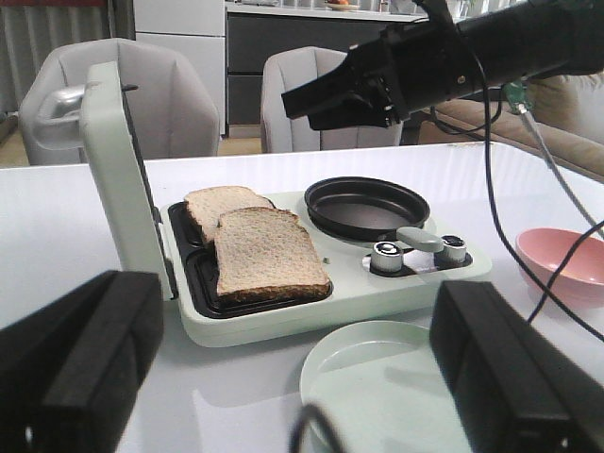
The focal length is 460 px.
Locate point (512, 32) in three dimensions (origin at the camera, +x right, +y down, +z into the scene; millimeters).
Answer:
(151, -125, 336)

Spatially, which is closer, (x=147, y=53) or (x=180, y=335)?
(x=180, y=335)

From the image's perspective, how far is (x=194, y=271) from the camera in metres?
0.47

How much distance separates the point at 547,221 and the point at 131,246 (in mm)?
692

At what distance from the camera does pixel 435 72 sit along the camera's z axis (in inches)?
13.81

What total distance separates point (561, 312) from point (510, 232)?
20.6cm

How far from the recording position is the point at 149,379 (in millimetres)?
413

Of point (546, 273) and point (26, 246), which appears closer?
point (546, 273)

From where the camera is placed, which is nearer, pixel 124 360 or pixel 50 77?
pixel 124 360

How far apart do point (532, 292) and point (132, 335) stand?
0.60 metres

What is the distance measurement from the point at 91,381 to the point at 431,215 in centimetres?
59.8

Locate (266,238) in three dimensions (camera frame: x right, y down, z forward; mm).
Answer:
(-39, 35, 493)

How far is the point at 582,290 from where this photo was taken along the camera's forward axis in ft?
1.67

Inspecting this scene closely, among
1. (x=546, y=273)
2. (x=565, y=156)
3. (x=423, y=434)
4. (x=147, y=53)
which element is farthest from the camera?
(x=565, y=156)

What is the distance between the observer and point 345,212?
629 millimetres

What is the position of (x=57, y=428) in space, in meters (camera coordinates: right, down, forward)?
(-0.035, 0.032, 0.067)

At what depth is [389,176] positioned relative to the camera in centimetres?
92.1

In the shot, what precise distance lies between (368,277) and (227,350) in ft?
0.52

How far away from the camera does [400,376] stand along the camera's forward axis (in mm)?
431

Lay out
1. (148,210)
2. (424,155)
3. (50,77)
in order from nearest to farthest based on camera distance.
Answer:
(148,210), (424,155), (50,77)

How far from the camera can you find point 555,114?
1.91 meters

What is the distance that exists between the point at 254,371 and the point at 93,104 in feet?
0.88

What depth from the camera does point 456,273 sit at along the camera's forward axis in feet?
1.65
